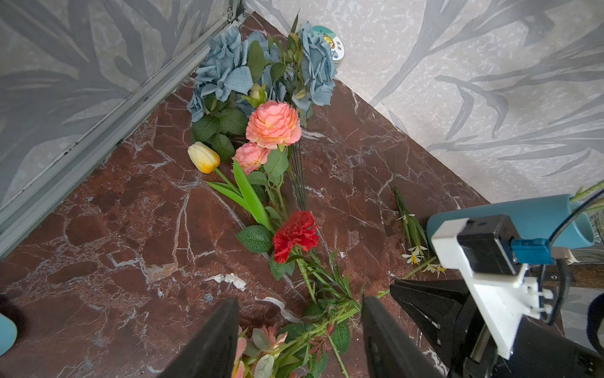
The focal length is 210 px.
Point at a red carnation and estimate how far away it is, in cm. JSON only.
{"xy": [296, 232], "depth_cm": 27.0}
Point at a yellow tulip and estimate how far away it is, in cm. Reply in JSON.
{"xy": [204, 158], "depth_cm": 29.7}
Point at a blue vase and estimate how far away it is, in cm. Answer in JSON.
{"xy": [535, 214], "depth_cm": 32.5}
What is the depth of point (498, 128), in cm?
49.5
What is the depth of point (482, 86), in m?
0.44
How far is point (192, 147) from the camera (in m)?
0.29
